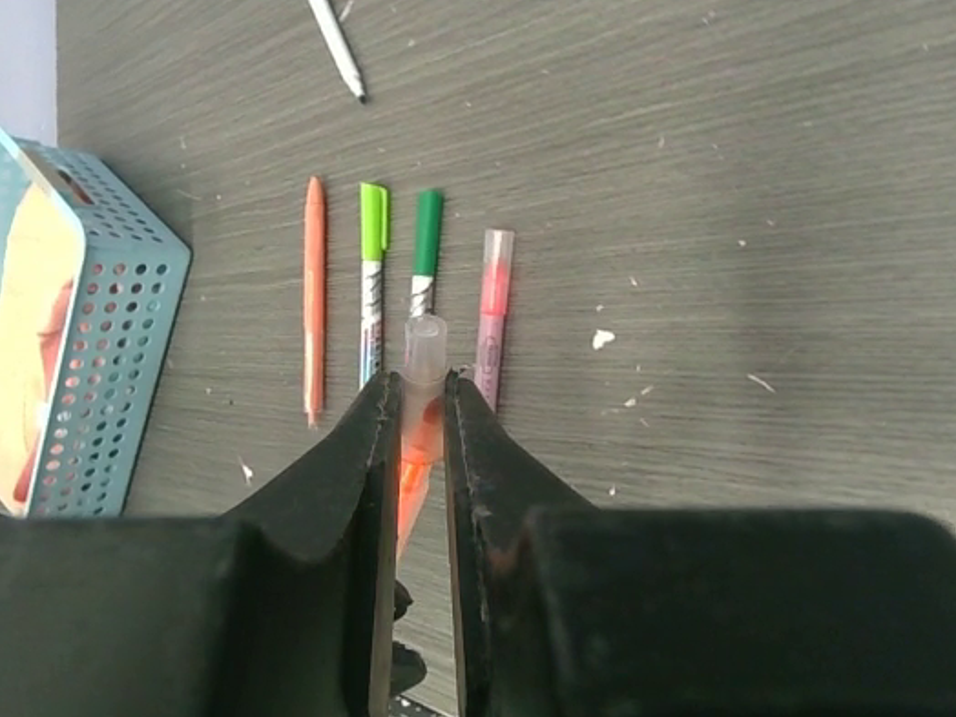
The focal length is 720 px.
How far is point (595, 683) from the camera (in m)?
0.03
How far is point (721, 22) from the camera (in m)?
0.26
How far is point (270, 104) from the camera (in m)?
0.45
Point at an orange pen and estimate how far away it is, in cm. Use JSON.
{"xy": [314, 207], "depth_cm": 41.1}
